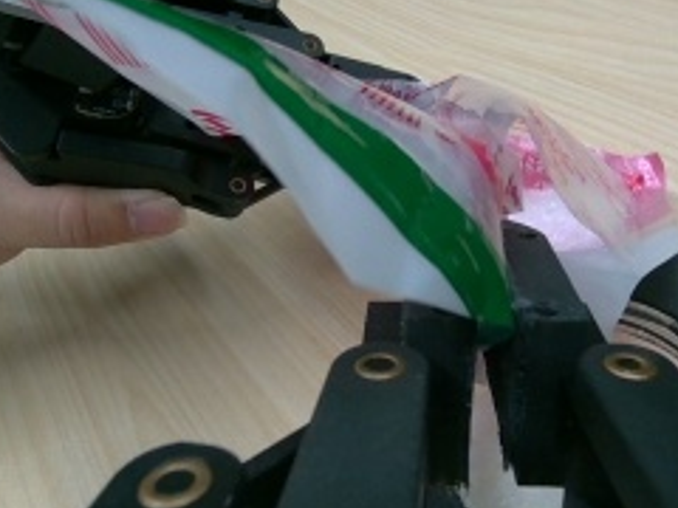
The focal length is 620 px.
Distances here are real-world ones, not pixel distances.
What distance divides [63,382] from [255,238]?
3.86 inches

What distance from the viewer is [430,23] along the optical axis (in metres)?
0.377

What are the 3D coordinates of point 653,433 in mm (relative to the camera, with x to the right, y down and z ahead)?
(32, 18, 59)

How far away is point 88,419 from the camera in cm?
25.4

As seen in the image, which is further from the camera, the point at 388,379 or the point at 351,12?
the point at 351,12

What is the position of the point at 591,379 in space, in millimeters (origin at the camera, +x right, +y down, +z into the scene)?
(29, 14, 68)

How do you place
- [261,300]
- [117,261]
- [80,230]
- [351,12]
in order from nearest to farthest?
[80,230] < [261,300] < [117,261] < [351,12]

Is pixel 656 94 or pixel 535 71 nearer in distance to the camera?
pixel 656 94

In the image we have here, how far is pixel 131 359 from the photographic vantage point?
267mm

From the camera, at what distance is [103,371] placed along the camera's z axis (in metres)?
0.268

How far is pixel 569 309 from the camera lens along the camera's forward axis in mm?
78

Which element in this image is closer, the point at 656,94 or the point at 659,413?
the point at 659,413

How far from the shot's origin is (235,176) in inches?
7.69

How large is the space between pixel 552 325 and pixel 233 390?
0.184m

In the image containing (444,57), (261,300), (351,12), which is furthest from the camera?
(351,12)

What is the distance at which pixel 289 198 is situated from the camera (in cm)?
30.5

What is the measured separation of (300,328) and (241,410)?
0.038 m

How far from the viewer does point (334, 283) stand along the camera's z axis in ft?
0.860

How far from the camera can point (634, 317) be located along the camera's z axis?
113 millimetres

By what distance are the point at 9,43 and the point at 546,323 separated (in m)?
0.149

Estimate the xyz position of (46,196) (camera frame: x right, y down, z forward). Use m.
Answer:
(-0.086, -0.018, 0.195)

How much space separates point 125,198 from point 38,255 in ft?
0.530

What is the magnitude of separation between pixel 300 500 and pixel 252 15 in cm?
19.4
